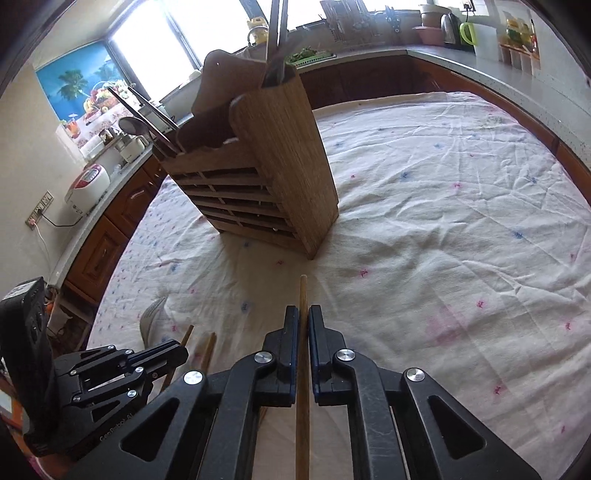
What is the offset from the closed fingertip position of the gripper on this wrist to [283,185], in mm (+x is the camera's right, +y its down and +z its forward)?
(-12, -80, 12)

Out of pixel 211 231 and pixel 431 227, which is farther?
pixel 211 231

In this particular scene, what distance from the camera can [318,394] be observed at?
67 millimetres

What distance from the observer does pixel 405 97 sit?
32.4 centimetres

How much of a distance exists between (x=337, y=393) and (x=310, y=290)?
0.362 ft

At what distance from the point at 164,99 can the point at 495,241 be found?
7.619 feet

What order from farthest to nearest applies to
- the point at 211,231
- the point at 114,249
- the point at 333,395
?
the point at 114,249 → the point at 211,231 → the point at 333,395

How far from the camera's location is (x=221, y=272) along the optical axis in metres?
0.22

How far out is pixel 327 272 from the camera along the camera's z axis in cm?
18.0

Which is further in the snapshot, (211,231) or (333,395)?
(211,231)

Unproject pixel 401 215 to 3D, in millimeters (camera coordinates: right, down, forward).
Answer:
(90, -33, 186)

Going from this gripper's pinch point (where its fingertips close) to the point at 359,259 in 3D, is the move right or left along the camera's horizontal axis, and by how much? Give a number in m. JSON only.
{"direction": "right", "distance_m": 0.046}

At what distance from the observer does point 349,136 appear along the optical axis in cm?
30.0

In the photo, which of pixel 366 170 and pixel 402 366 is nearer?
pixel 402 366

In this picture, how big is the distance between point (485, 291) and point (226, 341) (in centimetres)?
20.5

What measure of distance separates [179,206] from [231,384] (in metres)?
0.39

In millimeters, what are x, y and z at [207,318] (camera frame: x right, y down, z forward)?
(-86, 61, 195)

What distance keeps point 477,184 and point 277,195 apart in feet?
0.65

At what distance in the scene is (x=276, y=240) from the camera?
0.663 feet

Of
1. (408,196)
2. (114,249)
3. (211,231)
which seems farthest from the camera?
(114,249)

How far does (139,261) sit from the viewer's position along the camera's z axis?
31.5cm

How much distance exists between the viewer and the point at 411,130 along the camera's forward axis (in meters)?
0.26

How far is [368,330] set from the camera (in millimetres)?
141

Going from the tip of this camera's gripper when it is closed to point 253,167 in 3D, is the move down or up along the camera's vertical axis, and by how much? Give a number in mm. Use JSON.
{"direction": "up", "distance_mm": 88}

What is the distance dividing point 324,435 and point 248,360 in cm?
8.6

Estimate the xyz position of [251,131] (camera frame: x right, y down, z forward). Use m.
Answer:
(-0.026, -0.066, 0.108)

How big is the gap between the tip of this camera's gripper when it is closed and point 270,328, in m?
0.05
